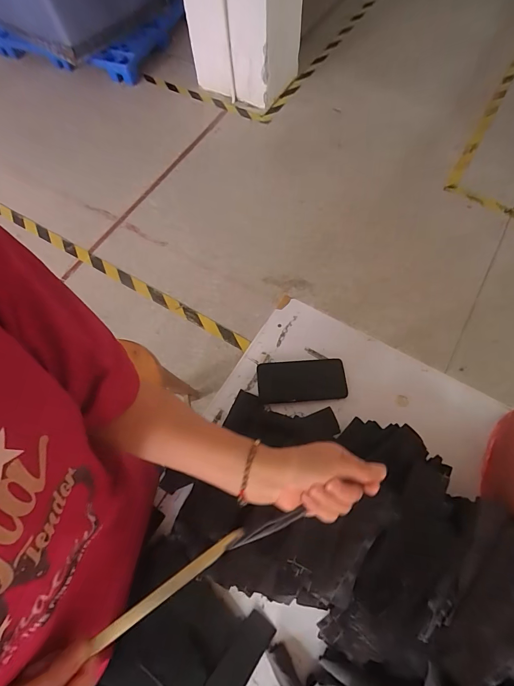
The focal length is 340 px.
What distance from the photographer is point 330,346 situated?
0.682 m

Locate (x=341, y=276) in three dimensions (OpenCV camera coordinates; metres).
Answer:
(0.417, -0.327, 1.698)

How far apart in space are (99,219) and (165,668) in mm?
1967

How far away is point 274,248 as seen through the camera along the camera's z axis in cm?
177.2

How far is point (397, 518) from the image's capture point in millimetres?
459

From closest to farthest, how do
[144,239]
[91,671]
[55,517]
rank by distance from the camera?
1. [55,517]
2. [91,671]
3. [144,239]

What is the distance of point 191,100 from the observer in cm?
214.7

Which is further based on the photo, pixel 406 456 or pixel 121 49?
pixel 121 49

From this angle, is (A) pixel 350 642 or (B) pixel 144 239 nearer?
(A) pixel 350 642

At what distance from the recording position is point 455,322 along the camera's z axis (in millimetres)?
1546

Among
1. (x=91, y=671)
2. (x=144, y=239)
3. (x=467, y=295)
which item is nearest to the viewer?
(x=91, y=671)

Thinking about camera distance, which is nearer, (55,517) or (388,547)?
(55,517)

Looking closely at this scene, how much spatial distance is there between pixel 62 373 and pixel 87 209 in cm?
193.3

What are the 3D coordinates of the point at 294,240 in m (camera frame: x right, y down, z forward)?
(0.198, -0.543, 1.837)

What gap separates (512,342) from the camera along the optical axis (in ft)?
4.889

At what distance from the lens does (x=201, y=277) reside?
1690mm

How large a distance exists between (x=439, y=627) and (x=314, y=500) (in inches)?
9.36

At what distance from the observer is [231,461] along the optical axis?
0.366 meters

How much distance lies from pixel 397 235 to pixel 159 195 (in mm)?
1348

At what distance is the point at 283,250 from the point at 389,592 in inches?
60.91

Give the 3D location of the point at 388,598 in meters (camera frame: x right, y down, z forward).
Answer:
(0.168, 0.325, 0.440)

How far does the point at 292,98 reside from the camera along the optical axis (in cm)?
224.3

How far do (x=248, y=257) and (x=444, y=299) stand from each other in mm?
958
